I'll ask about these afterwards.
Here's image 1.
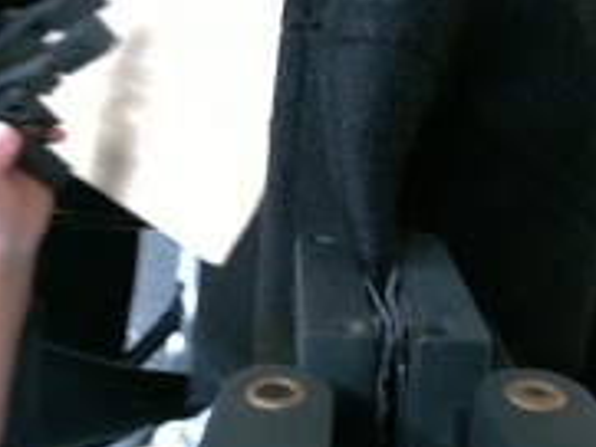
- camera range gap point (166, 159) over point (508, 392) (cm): 42.0
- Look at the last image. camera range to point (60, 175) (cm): 51.6
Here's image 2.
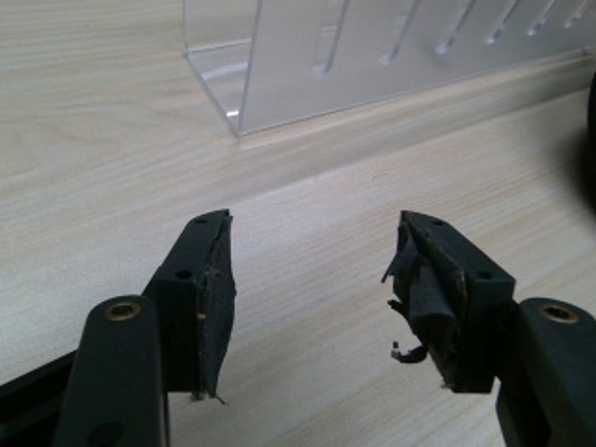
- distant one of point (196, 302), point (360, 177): point (360, 177)
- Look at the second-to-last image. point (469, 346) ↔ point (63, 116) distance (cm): 61.3
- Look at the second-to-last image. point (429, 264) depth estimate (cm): 9.6
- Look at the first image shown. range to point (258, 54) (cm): 40.4
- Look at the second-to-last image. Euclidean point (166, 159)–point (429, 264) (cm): 41.3
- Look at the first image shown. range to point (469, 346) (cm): 7.8
